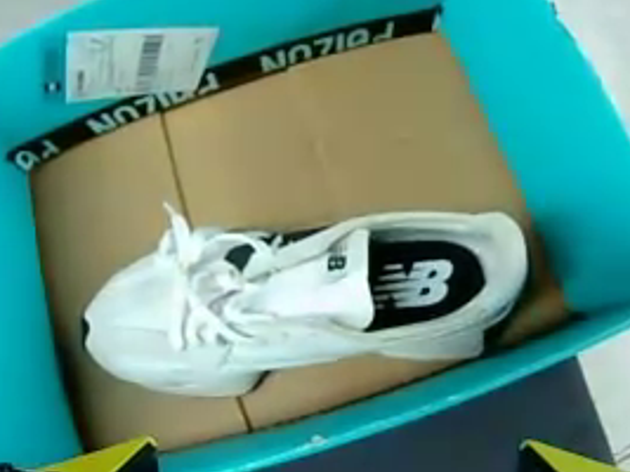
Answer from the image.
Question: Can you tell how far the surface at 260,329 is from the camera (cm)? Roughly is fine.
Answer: 26 cm

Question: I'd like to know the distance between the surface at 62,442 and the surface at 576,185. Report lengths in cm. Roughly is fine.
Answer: 40 cm

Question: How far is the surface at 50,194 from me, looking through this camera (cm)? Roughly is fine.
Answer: 40 cm

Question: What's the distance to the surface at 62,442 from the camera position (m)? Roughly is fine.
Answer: 0.31 m

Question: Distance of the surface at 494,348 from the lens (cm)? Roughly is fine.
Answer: 33 cm

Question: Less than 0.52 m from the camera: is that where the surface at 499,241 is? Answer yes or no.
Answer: yes

